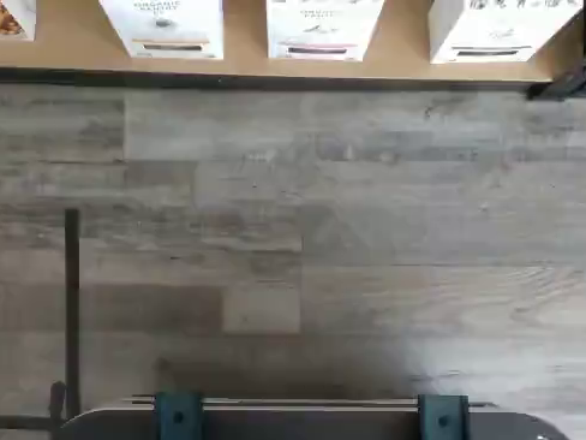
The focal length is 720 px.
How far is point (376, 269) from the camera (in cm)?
98.7
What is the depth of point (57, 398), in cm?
99.5
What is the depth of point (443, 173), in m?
0.987
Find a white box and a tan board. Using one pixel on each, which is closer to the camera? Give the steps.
White box: at (470, 30), depth ≈ 79.7 cm
Tan board: at (77, 39), depth ≈ 92.7 cm
Compare the depths: 79.7 < 92.7
Answer: white box
